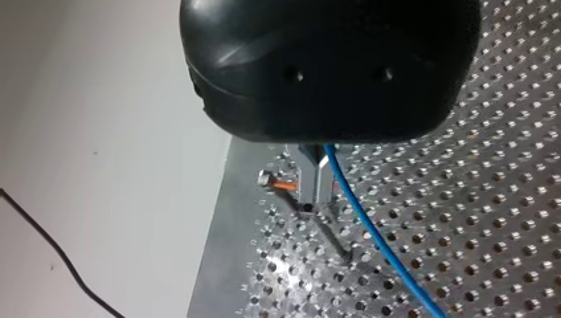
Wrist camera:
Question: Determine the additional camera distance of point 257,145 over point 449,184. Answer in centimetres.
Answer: 7.9

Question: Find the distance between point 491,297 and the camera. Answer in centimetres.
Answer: 30.6

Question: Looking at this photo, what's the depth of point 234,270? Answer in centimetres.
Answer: 37.3

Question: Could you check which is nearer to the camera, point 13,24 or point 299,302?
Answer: point 299,302

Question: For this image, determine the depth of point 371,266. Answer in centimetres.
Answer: 34.0

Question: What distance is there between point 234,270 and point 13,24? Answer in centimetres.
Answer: 210.5

